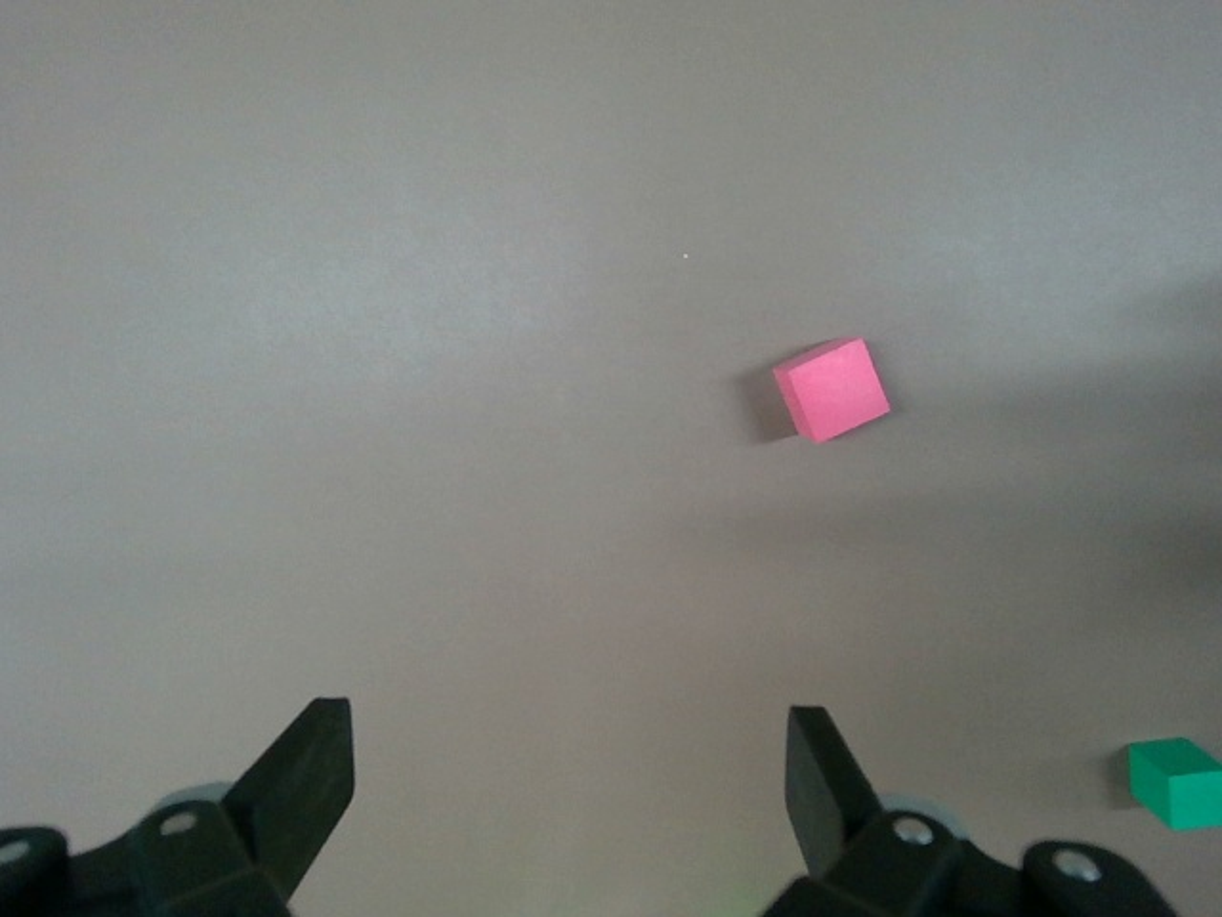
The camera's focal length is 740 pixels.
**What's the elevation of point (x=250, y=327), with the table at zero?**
0.0 in.

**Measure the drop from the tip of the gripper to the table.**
18.0 in.

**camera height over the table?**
23.9 in.

